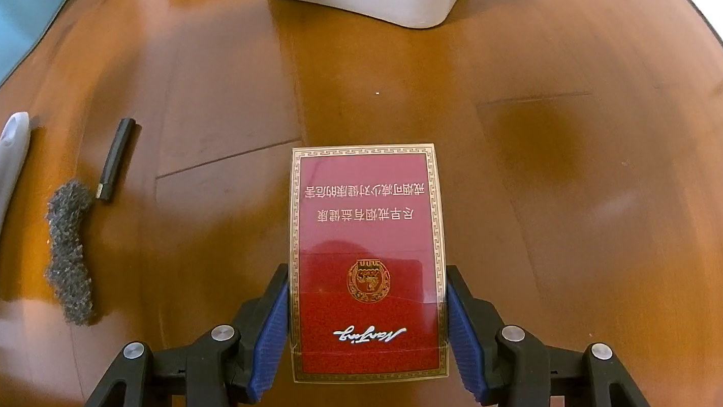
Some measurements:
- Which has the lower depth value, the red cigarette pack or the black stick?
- The red cigarette pack
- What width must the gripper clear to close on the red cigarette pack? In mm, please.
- 54 mm
